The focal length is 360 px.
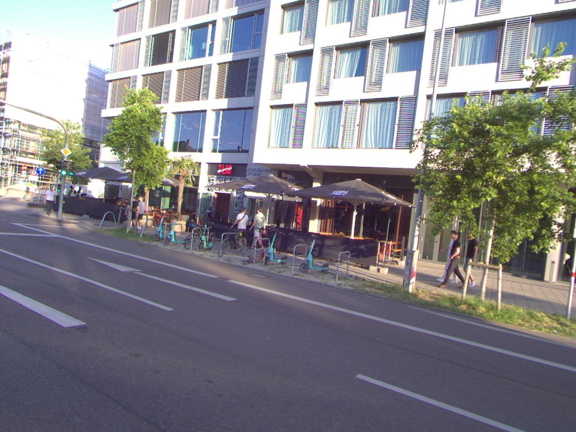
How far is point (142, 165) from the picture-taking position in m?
16.7

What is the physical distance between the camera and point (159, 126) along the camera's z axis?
16.6m

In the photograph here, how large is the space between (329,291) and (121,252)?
661 cm

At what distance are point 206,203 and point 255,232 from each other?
12.8 meters

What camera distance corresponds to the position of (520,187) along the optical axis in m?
8.34

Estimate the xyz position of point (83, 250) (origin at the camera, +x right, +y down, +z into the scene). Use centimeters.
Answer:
(-614, 98, 1061)

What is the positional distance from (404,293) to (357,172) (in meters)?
11.2

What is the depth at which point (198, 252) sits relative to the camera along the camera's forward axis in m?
13.5

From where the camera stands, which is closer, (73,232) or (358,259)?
(358,259)

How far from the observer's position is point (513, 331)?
7.44 m

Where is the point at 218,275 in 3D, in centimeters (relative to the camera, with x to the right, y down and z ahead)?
(-184, 151, 937)

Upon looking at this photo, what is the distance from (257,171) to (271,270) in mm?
12707

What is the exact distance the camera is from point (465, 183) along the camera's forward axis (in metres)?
8.97

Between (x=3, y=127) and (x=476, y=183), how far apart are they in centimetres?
6083

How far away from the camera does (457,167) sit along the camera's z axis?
9.22 m

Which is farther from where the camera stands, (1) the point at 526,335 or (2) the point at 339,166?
(2) the point at 339,166

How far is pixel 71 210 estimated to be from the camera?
941 inches

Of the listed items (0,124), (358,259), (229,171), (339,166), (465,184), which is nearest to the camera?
(465,184)

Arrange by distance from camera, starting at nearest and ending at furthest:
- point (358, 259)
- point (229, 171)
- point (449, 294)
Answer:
point (449, 294) < point (358, 259) < point (229, 171)

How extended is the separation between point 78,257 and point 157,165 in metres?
9.22

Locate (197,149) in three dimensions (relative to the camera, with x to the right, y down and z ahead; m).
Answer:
(-6.76, -4.76, 26.52)

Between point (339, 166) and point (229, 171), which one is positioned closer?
point (339, 166)

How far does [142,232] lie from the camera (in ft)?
60.2
